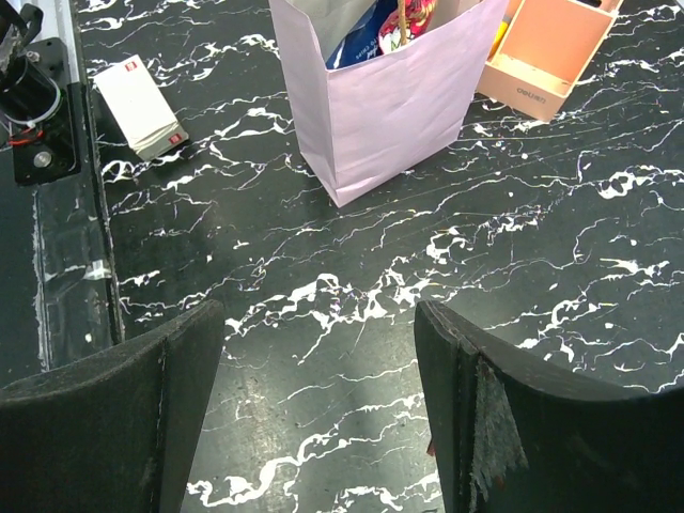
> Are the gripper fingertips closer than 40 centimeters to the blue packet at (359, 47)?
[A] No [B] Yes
B
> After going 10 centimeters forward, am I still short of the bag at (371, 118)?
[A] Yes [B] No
A
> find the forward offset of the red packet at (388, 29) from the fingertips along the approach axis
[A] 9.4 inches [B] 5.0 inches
A
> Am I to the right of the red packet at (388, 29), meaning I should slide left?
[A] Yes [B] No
B
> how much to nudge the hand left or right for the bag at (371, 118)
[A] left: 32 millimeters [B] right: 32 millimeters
B
